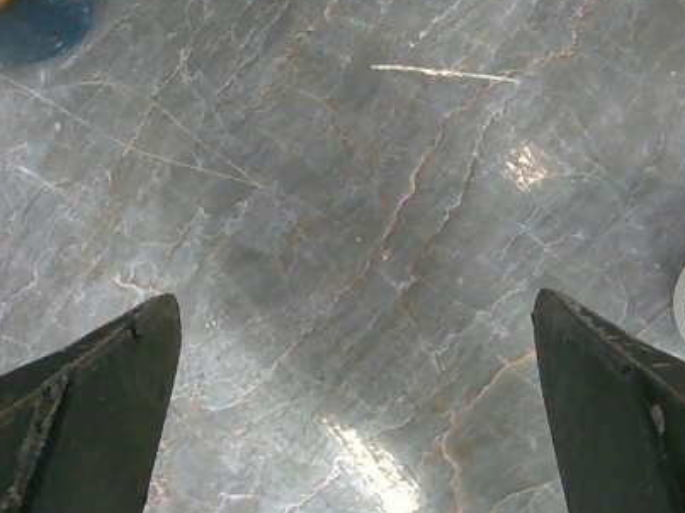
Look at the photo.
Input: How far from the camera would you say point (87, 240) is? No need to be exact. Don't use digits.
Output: thirty centimetres
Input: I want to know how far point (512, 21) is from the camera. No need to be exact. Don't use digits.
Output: thirty centimetres
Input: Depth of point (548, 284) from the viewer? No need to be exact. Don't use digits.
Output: thirty-one centimetres
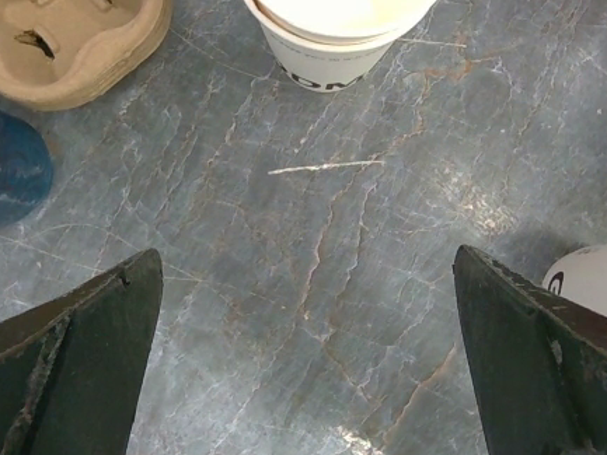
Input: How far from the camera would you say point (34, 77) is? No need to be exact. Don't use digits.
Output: twenty-eight centimetres
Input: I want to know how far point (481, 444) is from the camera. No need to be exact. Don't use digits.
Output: thirty-three centimetres
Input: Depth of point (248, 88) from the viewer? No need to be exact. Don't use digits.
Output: thirty-three centimetres
